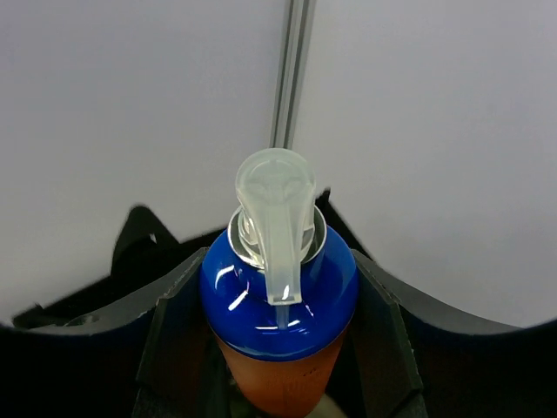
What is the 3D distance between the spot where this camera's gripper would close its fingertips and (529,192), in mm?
301

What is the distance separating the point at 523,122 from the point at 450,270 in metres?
0.190

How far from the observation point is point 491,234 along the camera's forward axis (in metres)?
0.367

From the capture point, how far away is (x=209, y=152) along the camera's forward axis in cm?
55.9

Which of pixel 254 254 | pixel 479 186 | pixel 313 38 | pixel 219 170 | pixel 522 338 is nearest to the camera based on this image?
pixel 522 338

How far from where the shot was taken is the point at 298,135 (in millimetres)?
604

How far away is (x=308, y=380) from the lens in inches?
4.84

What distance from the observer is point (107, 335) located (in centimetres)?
6.1

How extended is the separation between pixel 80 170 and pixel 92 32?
17.5 centimetres

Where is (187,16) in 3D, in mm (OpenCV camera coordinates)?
(-118, -246, 422)

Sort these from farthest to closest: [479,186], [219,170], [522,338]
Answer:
1. [219,170]
2. [479,186]
3. [522,338]

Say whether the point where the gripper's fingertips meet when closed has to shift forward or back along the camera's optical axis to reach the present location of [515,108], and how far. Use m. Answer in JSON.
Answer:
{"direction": "forward", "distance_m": 0.167}

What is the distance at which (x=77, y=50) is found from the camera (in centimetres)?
37.9

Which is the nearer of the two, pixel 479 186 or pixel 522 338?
pixel 522 338

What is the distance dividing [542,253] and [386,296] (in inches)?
12.98

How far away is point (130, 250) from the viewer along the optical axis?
0.233 m

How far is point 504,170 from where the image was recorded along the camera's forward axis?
339 millimetres

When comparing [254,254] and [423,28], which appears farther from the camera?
[423,28]

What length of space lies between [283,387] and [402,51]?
0.398m

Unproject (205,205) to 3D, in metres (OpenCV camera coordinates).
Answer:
(-0.138, -0.012, 0.620)

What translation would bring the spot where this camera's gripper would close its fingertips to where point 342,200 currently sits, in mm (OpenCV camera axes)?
(100, -39, 406)

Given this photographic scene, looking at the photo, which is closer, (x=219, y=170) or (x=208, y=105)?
(x=208, y=105)

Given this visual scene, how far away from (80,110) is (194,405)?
417 millimetres

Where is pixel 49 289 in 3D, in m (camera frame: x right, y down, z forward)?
(-0.366, 0.121, 0.530)

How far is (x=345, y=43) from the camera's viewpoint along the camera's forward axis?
462 millimetres

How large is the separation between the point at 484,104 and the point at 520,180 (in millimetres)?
83

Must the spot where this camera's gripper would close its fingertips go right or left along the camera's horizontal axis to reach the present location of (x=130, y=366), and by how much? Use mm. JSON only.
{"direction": "left", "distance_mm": 29}
